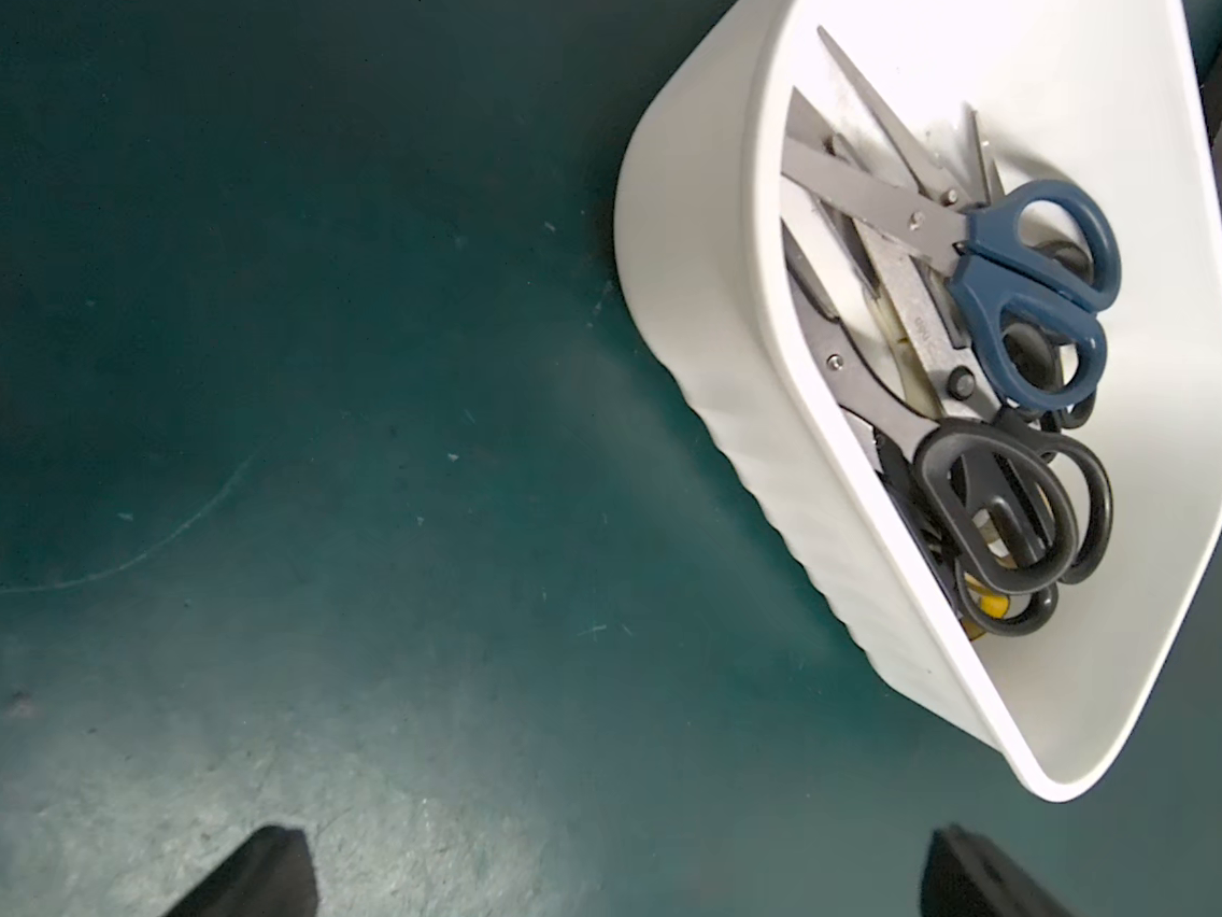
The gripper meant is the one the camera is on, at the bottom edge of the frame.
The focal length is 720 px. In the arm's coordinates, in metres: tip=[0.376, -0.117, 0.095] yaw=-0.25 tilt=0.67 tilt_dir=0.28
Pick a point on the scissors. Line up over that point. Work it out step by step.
Scissors: pixel (1008, 281)
Where the gripper would land: (413, 661)
Offset right in the picture ≈ 0.162 m
Offset up in the picture ≈ 0.084 m
Picture right, in the arm's axes = (cos(yaw), sin(yaw)) = (cos(-0.25), sin(-0.25)) = (0.969, -0.247)
Picture up, in the arm's axes = (-sin(yaw), cos(yaw)) = (0.247, 0.969)
Move = offset right · picture right + offset up · picture up = 0.162 · (0.969, -0.247) + 0.084 · (0.247, 0.969) = (0.178, 0.041) m
Target = tip + move = (0.376, -0.117) + (0.178, 0.041) = (0.554, -0.076) m
Distance to move = √(0.178² + 0.041²) = 0.183 m
Lined up before moving (within 0.02 m)? 0.183 ≥ 0.02, so no
